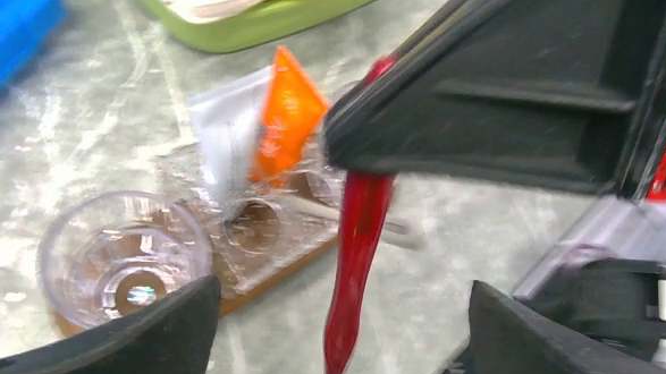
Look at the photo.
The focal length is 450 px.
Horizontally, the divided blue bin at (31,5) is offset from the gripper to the left.
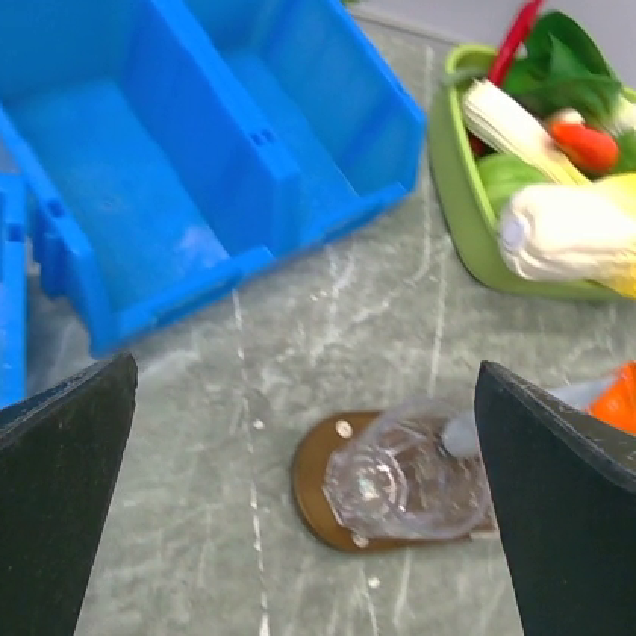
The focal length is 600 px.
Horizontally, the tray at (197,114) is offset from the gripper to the left.
